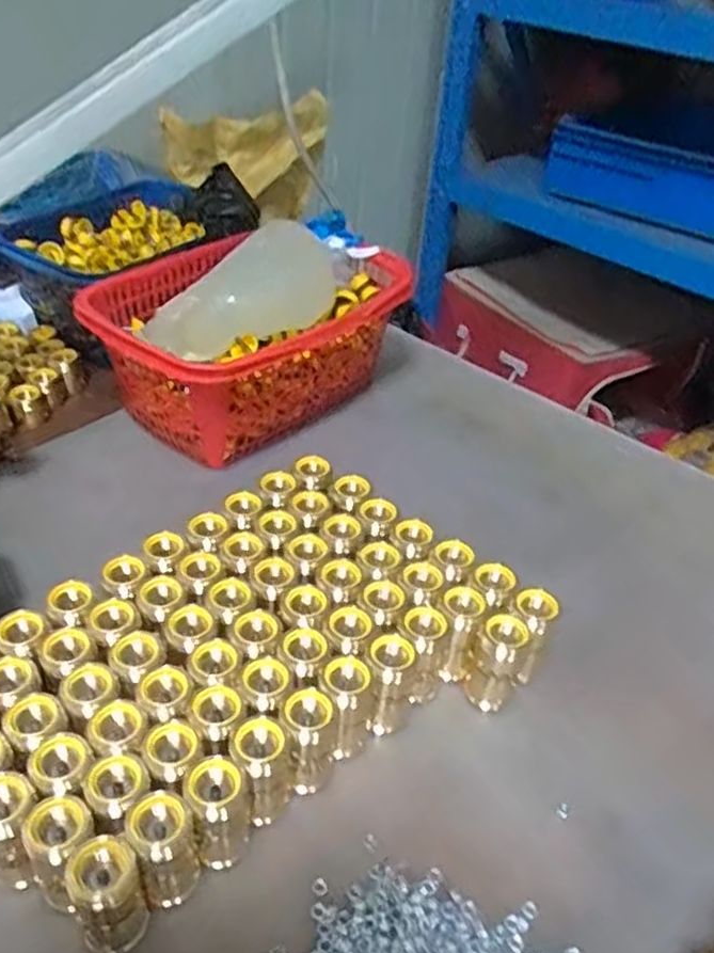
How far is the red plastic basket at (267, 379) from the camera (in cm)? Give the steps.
Endpoints: (74, 299), (410, 299)
True span ≈ 31.4 cm
Span in pixels = 410 − 74 = 336 px
Focal length ≈ 760 px
Depth = focal length × true span ÷ span in pixels = 760 × 31.4 ÷ 336 = 71.0 cm
